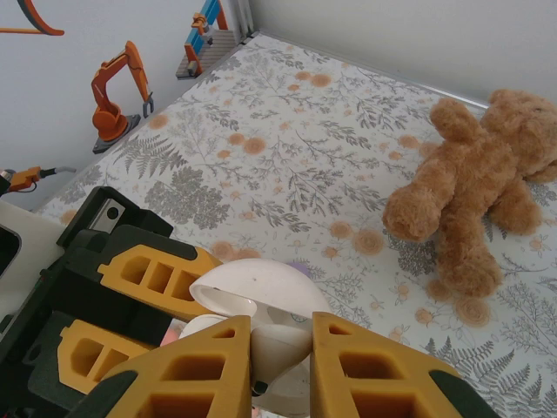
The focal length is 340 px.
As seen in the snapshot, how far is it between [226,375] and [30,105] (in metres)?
0.688

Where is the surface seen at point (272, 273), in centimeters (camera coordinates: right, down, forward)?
(-0.2, 1.9, 10.2)

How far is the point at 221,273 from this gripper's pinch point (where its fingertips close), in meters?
0.025

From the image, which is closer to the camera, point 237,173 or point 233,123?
point 237,173

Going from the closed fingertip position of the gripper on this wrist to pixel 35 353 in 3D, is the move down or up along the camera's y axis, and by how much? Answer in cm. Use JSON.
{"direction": "down", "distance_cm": 2.0}

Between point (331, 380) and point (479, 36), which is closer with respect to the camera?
point (331, 380)

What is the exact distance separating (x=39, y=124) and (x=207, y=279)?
661 millimetres

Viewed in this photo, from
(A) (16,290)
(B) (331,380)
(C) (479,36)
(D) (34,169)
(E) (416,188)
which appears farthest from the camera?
(D) (34,169)

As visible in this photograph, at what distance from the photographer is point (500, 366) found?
0.372m

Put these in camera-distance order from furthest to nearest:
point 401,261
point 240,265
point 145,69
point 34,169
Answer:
1. point 145,69
2. point 34,169
3. point 401,261
4. point 240,265

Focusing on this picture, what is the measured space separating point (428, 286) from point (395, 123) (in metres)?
0.290

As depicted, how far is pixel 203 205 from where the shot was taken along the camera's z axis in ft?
1.802

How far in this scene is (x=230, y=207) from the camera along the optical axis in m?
0.539

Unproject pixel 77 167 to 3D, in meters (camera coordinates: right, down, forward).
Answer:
(-0.411, -0.083, 0.695)

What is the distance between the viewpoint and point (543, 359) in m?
0.370

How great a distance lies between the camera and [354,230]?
48.8 cm

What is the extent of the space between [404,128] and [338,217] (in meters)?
0.207

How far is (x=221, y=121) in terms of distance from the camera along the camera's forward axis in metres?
0.651

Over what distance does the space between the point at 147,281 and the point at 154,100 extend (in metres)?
0.724

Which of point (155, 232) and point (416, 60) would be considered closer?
point (155, 232)

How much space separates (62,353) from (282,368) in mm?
82

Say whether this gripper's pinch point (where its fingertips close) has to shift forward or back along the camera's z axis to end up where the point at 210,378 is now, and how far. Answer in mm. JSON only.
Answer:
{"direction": "back", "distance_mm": 20}

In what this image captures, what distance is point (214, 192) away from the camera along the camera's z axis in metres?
0.560

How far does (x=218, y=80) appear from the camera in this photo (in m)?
0.723

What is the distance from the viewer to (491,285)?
0.370 metres

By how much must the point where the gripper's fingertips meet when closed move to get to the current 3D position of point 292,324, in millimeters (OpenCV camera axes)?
(3, -2, 2)

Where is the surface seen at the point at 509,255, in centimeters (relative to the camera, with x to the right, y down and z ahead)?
(29.6, 6.1, 43.7)
